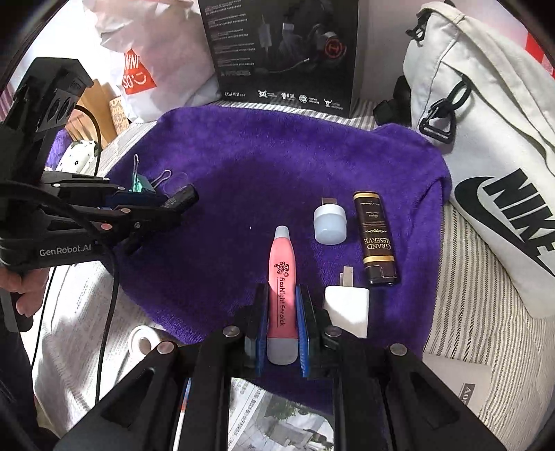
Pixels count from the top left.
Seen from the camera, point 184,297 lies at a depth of 14 centimetres.
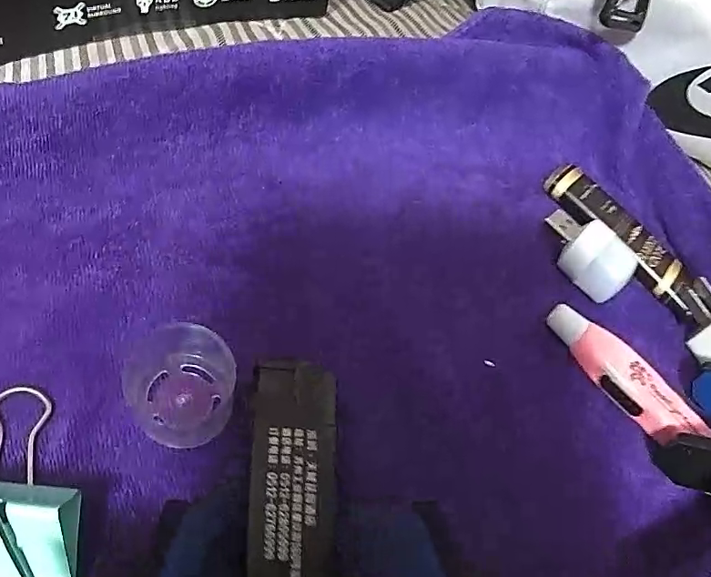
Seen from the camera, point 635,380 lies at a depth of 16 centimetres.
